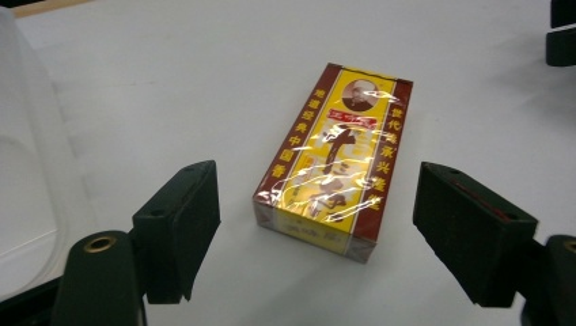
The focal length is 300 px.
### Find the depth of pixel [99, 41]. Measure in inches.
Approximately 10.5 inches

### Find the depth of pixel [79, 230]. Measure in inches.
Approximately 6.0 inches

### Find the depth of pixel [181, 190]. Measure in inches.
Approximately 3.0 inches

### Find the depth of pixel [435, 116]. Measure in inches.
Approximately 8.0 inches

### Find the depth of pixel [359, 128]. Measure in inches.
Approximately 6.4 inches

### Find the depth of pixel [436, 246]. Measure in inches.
Approximately 3.5 inches

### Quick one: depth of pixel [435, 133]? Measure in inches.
Approximately 7.6 inches

